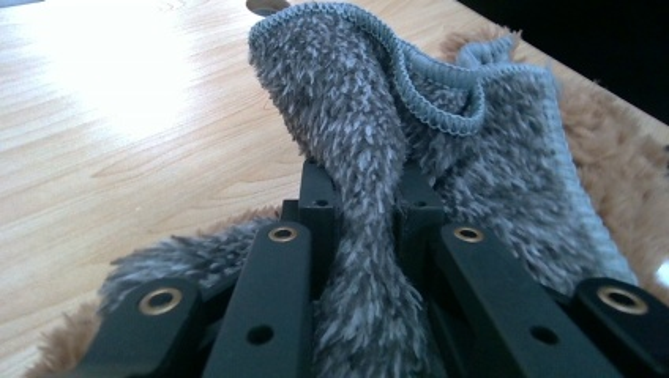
1. Let me know the depth of the grey cloth seen at [371, 237]. I need it in cm.
8.5
2. What is the depth value of the spot at [360, 181]? I need it in cm.
9.1
3. How far does the camera sit from the spot at [414, 352]? I need it in cm.
7.3
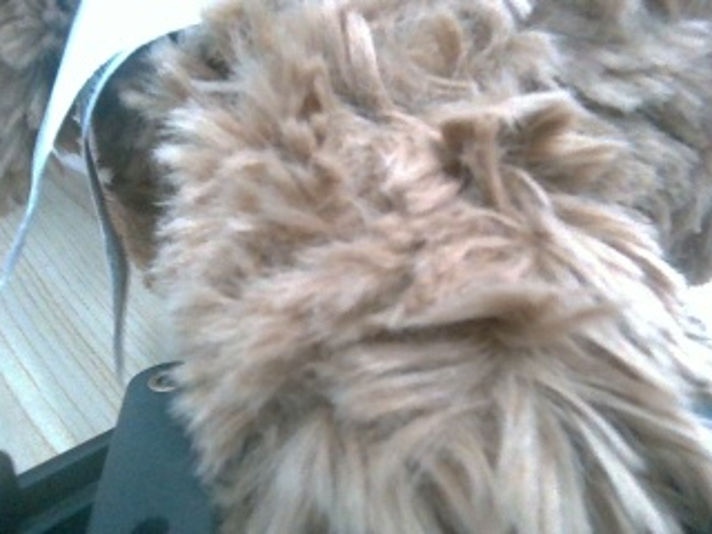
4. Let me know the depth of the spot at [401, 121]. I need it in cm.
7.3
5. What is the depth value of the spot at [544, 50]? I need it in cm.
7.6
6. How far does the camera sit from the spot at [653, 58]? I need it in cm.
7.8
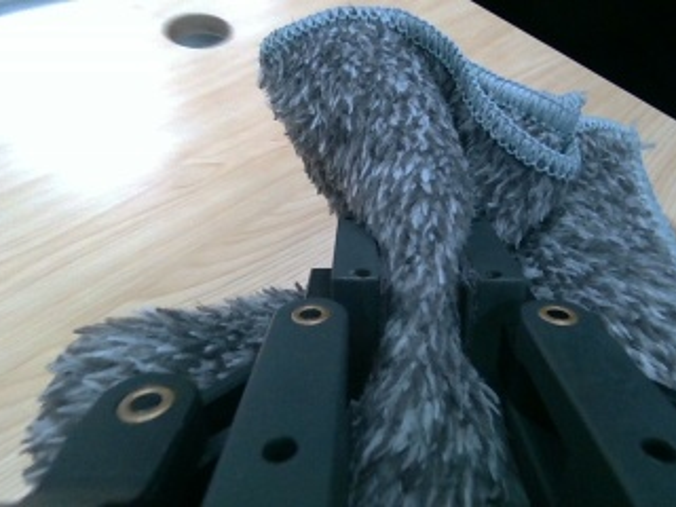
7. Let me know the depth of the grey fluffy cloth seen at [408, 148]. I need it in cm.
9.6
8. What is the depth value of the spot at [174, 305]? I need it in cm.
23.2
9. How far does the camera sit from the spot at [24, 374]? I need it in cm.
20.9
